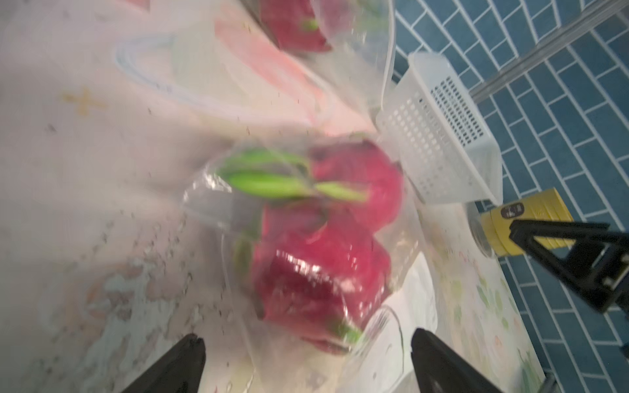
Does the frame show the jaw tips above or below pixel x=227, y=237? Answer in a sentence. In the frame, the jaw tips are below pixel x=227, y=237.
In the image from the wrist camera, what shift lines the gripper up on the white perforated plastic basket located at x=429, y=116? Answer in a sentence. For a straight-on approach to the white perforated plastic basket, shift the end effector 190mm right and 56mm up.
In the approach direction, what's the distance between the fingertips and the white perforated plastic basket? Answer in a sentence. Ignoring sideways offset, the white perforated plastic basket is ahead of the fingertips along the tool axis by 305mm.
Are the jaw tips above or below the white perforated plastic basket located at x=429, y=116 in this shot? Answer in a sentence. In the shot, the jaw tips are below the white perforated plastic basket located at x=429, y=116.
